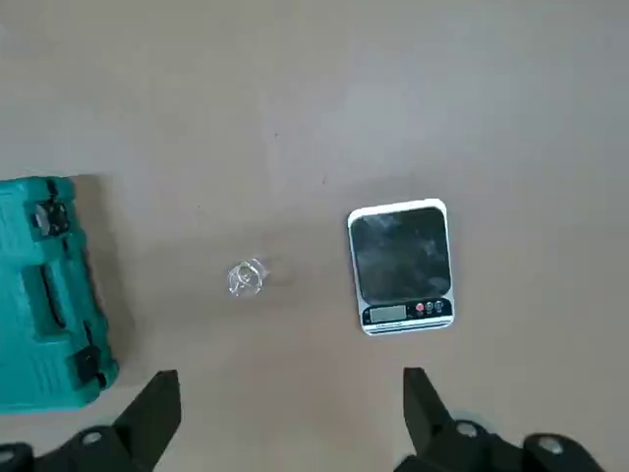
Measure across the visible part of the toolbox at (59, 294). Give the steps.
True size ≈ 34.3 cm
Edge pixels: (59, 178), (59, 408)
Size in pixels = 408 − 178 = 230 px
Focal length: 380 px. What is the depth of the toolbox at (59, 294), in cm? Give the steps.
Depth = focal length × true size ÷ size in pixels = 380 × 34.3 ÷ 230 = 56.7 cm
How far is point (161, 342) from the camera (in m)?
0.64
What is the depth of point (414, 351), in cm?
62.4
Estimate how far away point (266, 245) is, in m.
0.60
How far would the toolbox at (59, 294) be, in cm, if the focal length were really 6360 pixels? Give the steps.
Depth = focal length × true size ÷ size in pixels = 6360 × 34.3 ÷ 230 = 948.5 cm
